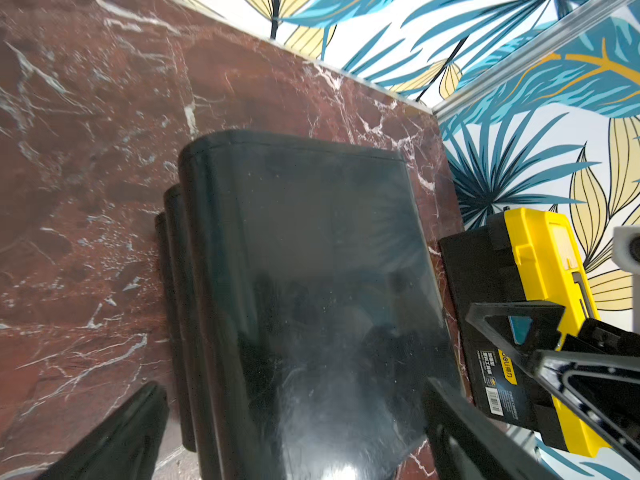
The spot at <507, 294> is how far from the camera? Round it.
50 centimeters
The spot at <589, 218> is how far from the camera? Round it.
60 centimeters
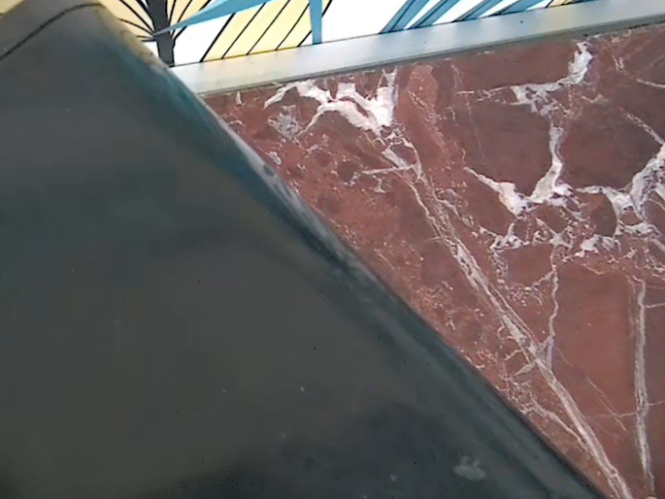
The spot at <141, 187> is how far from the camera? Round it.
13 centimeters
The spot at <249, 232> is how far from the camera? Round it.
14 centimeters
